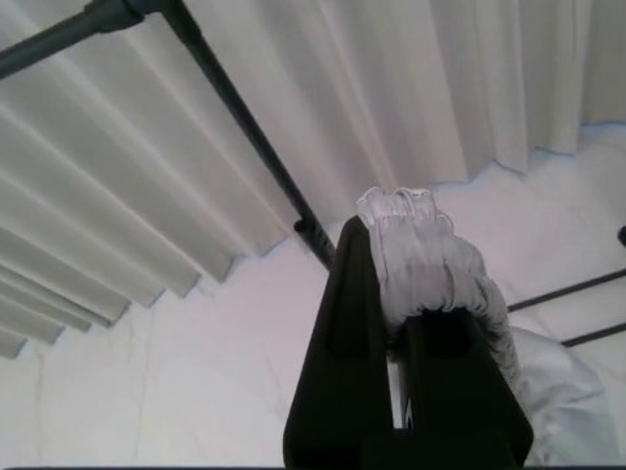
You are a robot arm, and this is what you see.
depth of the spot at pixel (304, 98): 117.8 cm
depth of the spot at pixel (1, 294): 160.1 cm
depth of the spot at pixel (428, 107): 126.9 cm
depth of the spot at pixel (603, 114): 136.4 cm
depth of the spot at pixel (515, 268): 125.5 cm
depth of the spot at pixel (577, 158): 138.0 cm
